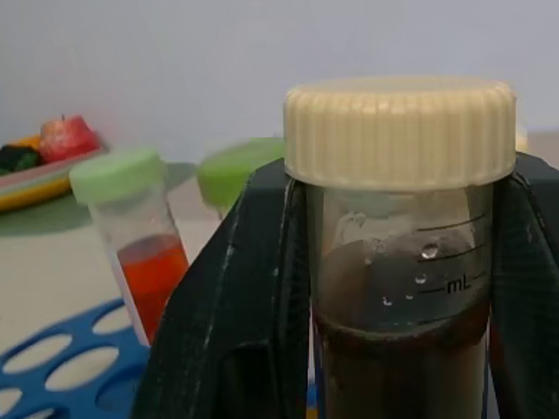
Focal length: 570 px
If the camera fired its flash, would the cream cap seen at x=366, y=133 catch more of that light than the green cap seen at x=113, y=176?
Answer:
yes
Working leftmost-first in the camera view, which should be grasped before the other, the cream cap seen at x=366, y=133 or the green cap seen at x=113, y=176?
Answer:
the green cap
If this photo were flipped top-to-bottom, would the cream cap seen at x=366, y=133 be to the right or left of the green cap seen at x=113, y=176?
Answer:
right
